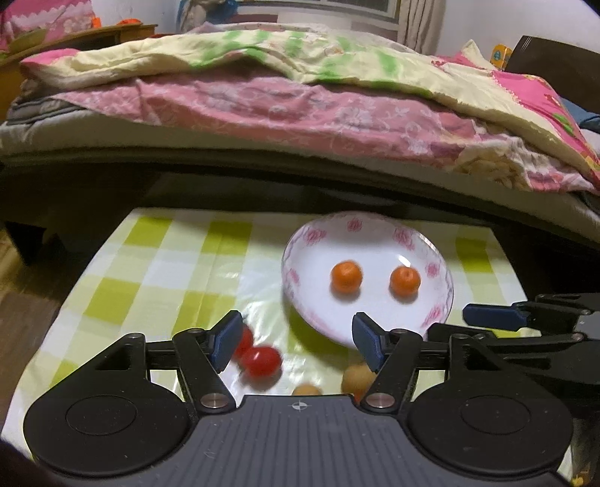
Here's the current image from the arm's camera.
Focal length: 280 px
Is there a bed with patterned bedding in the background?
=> Yes, a bed with patterned bedding is in the background.
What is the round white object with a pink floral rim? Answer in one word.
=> Plate
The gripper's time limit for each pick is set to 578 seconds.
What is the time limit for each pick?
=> The time limit for each pick is 578 seconds.
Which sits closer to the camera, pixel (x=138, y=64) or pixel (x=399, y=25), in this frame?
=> Looking at pixel (x=138, y=64) and pixel (x=399, y=25), the camera sits closer to pixel (x=138, y=64).
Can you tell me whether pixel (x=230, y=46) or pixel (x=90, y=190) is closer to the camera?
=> Of pixel (x=90, y=190) and pixel (x=230, y=46), the one nearer the lens is pixel (x=230, y=46).
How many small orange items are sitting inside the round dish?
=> Two
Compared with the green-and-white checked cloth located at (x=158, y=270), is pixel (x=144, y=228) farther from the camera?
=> Yes
